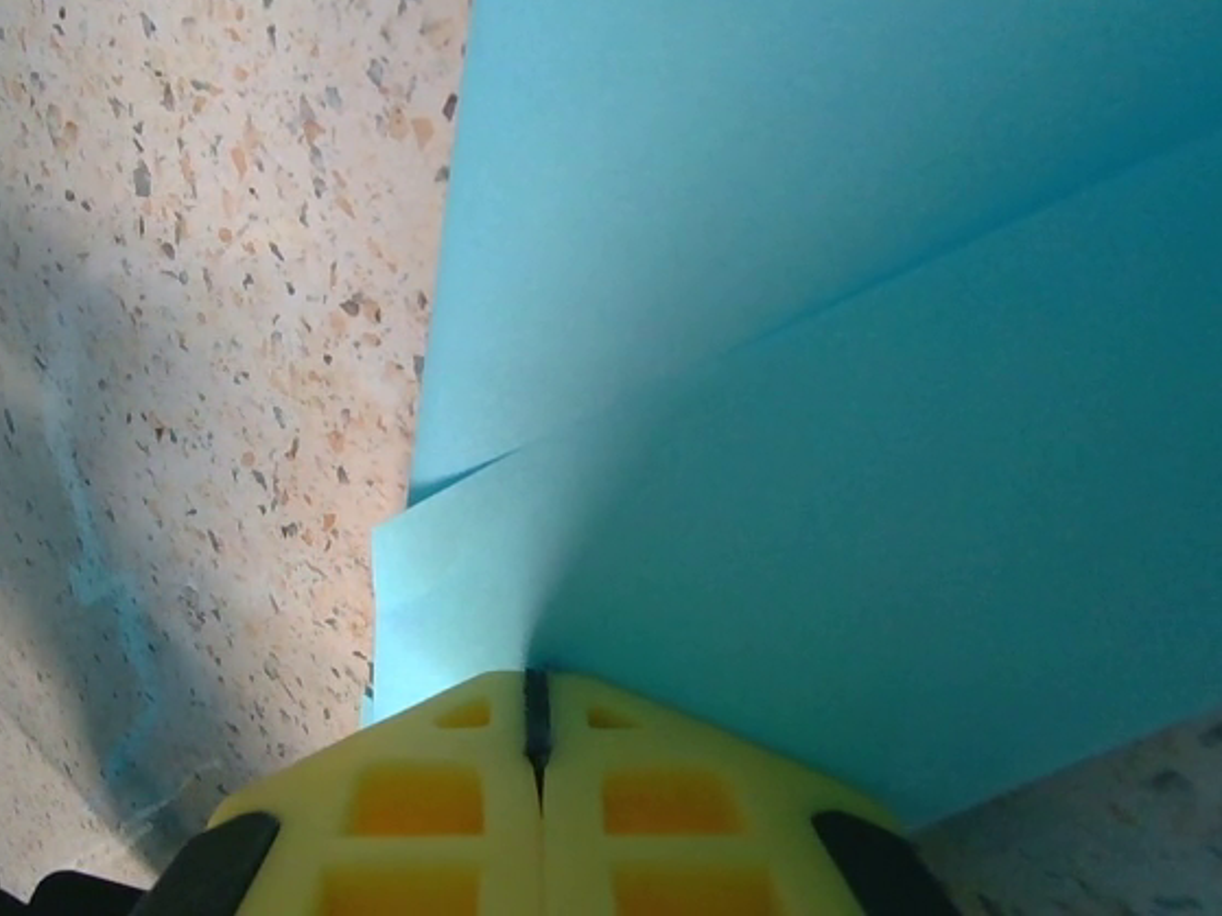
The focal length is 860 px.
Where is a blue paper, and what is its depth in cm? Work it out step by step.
Position in the image: (910, 543)
Opposite edges: (765, 339), (976, 800)
Size in pixels = √((976 - 765)² + (800 - 339)²) = 507 px
Physical size ≈ 3.8 cm
Distance from the camera = focal length · physical size / size in pixels = 860 · 3.8 / 507 = 6.4 cm
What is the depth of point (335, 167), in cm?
9.0
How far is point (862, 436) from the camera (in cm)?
6.2
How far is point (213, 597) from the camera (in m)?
0.14
